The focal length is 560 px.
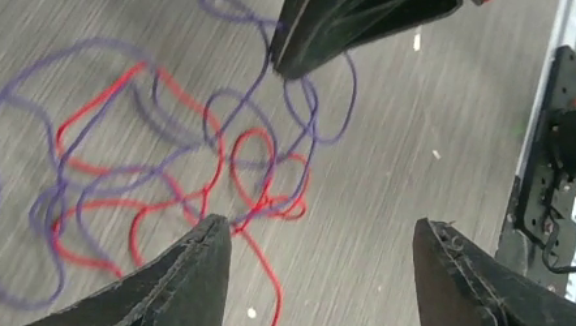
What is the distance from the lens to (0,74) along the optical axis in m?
0.26

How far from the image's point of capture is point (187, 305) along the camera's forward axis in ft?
0.33

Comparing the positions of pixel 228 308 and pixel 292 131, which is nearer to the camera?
pixel 228 308

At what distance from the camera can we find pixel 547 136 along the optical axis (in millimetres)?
487

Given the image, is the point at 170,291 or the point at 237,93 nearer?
the point at 170,291

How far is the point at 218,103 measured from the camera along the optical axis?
0.31 meters

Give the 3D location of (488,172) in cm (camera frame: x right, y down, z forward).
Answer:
(16.5, 0.8, 44.9)

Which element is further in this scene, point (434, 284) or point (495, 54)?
point (495, 54)

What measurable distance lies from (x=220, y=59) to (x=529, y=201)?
297 millimetres

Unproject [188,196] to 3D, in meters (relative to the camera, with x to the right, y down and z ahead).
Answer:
(-0.051, 0.017, 0.299)

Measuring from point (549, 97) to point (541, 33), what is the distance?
66 mm

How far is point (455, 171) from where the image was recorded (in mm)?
425

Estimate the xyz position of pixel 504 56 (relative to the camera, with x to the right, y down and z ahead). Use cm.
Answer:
(19.1, -9.4, 47.8)

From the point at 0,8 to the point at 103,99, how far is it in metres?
0.06

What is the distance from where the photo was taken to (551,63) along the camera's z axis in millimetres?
523

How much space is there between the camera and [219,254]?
131 millimetres

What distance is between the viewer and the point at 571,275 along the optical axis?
0.50m

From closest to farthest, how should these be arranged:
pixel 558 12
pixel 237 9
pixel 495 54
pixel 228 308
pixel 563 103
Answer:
pixel 228 308 → pixel 237 9 → pixel 495 54 → pixel 563 103 → pixel 558 12

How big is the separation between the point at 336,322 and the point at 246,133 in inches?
5.08

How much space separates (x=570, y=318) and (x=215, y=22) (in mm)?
275

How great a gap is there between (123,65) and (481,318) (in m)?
0.24

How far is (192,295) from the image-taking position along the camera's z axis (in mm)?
104

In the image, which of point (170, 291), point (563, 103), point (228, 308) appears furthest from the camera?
point (563, 103)
